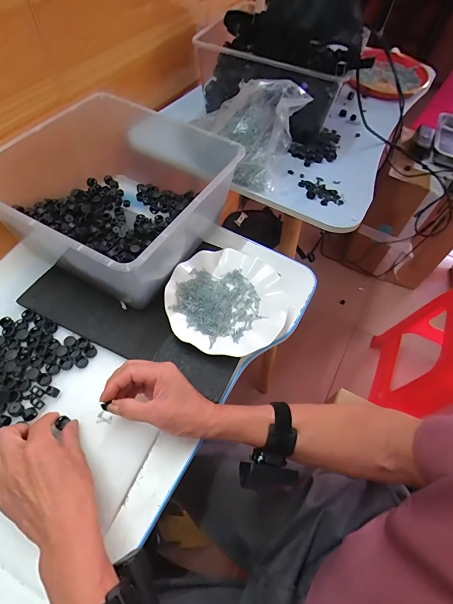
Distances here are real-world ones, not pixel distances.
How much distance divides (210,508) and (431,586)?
1.110 ft

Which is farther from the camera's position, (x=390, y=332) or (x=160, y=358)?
(x=390, y=332)

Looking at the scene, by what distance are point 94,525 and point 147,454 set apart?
109 mm

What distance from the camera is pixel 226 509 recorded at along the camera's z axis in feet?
1.705

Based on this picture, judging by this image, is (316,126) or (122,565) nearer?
(122,565)

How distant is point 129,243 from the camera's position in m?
0.561

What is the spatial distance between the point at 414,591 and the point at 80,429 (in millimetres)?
381

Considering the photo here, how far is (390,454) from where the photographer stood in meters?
0.375

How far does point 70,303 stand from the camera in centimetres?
51.1

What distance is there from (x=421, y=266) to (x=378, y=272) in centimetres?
16.7

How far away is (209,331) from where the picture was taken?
19.29 inches

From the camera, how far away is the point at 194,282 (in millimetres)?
522

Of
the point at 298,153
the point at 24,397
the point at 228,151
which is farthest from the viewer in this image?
the point at 298,153

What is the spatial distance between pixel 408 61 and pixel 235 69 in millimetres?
521

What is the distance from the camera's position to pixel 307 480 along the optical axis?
0.485 m

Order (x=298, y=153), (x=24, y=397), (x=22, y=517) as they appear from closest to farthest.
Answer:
(x=22, y=517) < (x=24, y=397) < (x=298, y=153)

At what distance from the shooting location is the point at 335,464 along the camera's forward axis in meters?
0.401

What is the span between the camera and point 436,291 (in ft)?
4.662

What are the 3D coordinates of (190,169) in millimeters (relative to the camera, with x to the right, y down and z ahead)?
(-69, -253, 638)

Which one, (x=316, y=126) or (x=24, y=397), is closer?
(x=24, y=397)

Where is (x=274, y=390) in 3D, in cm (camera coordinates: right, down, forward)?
(19.6, 36.5, 138.0)

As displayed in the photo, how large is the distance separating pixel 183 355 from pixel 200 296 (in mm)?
94

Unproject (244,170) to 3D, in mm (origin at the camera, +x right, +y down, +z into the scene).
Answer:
(32, -234, 596)
